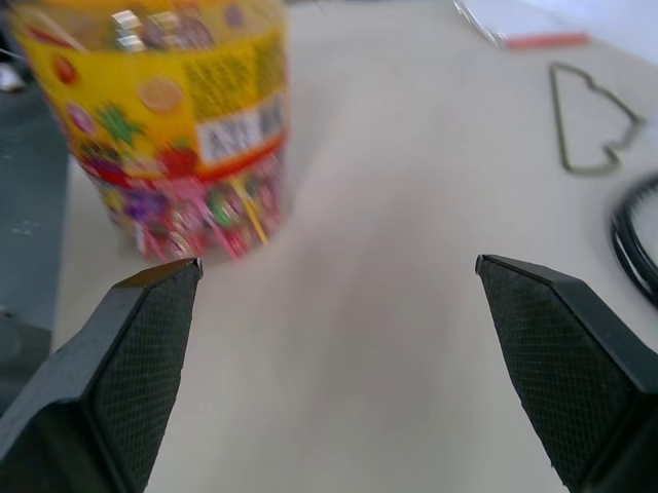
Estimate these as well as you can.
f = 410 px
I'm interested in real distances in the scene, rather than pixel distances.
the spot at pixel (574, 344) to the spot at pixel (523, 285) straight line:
1.8 cm
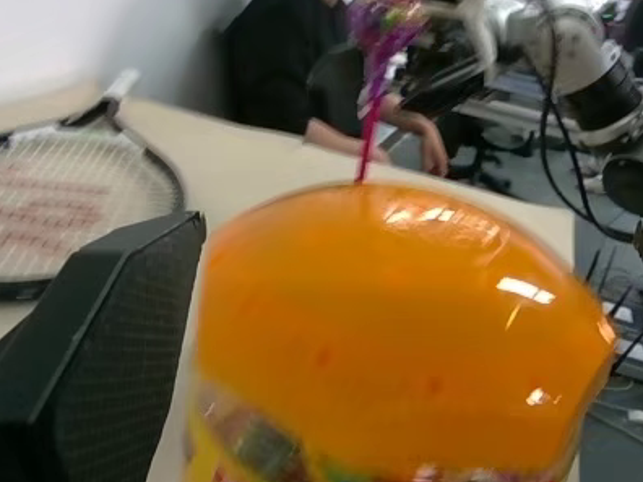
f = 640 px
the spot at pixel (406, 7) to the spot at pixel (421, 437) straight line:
12.4 cm
